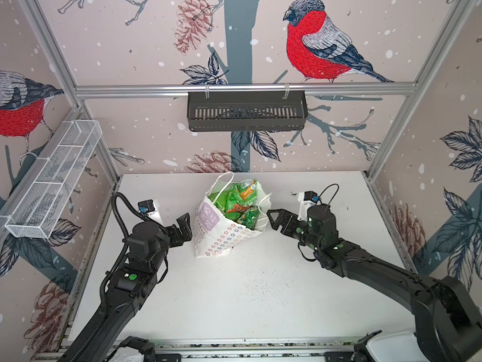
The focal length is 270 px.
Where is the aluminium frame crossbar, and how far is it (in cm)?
(84, 90), 93.5 cm
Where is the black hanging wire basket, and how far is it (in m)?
(225, 111), 1.076 m
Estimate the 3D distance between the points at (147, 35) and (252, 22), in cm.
32.7
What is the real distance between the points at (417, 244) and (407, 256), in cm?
7.1
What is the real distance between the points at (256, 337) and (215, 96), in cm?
79.5
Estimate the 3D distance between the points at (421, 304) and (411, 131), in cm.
80.3
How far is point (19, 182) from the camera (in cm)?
71.3
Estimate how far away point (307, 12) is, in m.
0.801
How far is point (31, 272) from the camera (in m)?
0.774
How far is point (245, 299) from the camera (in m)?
0.877
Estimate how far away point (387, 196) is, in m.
1.154
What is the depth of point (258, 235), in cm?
81.5
